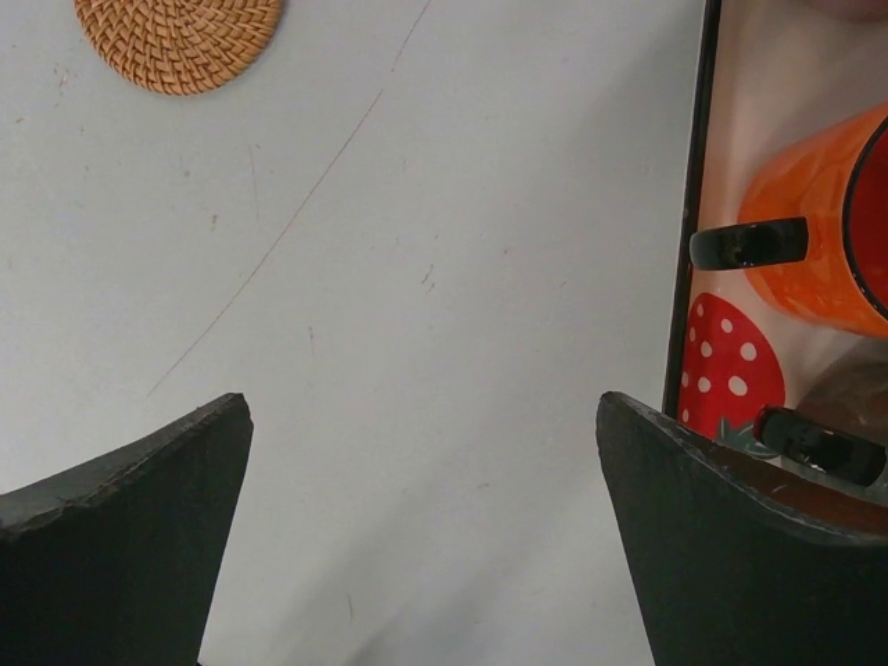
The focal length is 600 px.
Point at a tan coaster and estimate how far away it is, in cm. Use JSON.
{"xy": [179, 45], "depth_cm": 27.5}
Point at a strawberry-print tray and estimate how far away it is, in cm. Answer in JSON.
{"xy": [801, 68], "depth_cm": 25.8}
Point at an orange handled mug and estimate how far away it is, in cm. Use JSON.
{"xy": [866, 239], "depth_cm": 25.9}
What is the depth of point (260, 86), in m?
0.278
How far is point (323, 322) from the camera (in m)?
0.288
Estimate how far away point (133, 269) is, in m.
0.292
